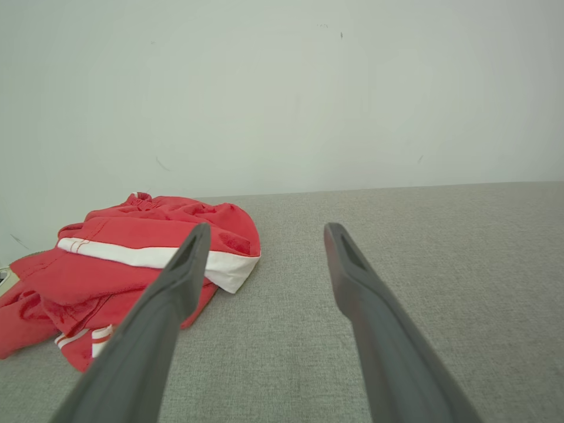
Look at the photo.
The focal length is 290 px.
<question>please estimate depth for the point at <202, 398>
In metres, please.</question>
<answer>About 0.182 m.</answer>
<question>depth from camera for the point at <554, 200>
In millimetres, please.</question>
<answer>The point at <554, 200> sits about 379 mm away.</answer>
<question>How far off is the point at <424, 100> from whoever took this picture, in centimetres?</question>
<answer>About 54.5 cm from the camera.</answer>
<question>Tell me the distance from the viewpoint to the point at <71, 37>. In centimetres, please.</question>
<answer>That's 47.3 cm.</answer>
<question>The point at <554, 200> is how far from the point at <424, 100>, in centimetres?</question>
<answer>Around 26.9 cm.</answer>
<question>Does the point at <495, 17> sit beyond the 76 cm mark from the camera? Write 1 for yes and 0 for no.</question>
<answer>0</answer>
